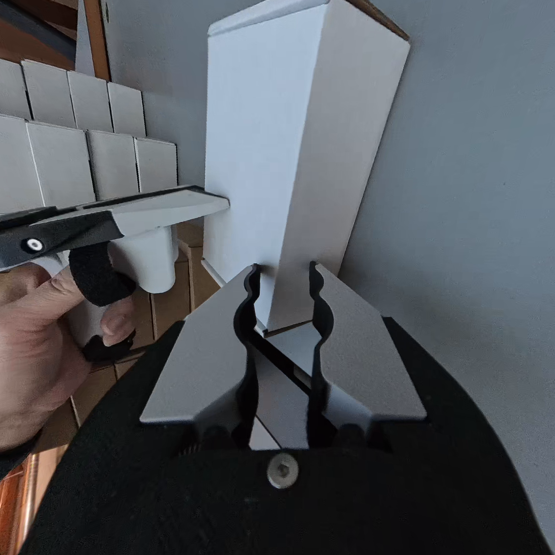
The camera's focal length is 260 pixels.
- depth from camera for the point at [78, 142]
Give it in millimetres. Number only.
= 339
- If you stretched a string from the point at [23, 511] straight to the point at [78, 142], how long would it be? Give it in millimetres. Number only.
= 5919
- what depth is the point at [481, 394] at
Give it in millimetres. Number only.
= 113
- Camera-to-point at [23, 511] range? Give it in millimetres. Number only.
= 3736
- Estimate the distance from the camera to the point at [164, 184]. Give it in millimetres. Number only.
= 411
